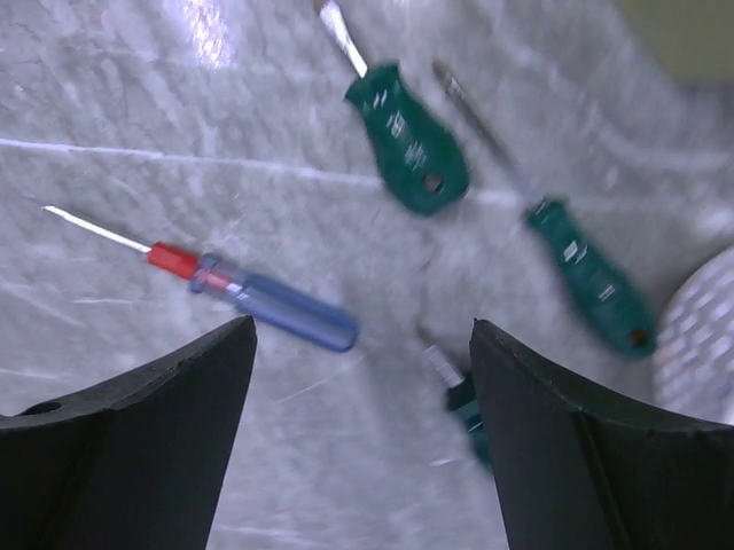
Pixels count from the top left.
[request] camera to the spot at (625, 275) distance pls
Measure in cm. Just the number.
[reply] 19.4
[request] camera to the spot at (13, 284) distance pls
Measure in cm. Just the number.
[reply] 22.6
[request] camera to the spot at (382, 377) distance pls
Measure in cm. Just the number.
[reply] 23.9
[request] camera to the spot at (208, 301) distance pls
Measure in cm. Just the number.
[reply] 22.6
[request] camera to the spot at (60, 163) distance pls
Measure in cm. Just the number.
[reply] 20.4
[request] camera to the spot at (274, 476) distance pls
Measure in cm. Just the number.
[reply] 26.6
